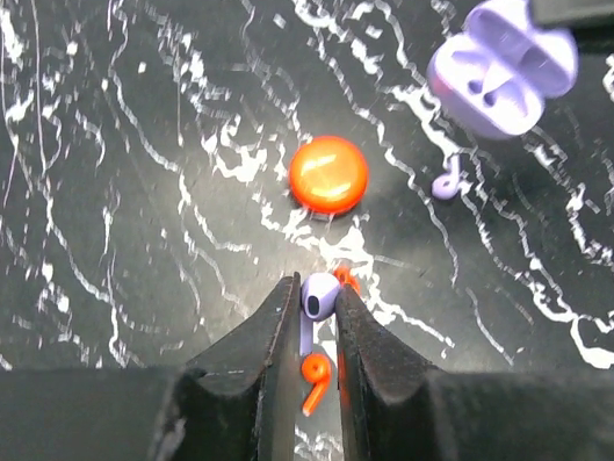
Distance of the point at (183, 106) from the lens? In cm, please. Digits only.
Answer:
31
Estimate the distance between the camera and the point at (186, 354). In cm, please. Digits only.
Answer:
26
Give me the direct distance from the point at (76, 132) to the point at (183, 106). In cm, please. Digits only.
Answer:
7
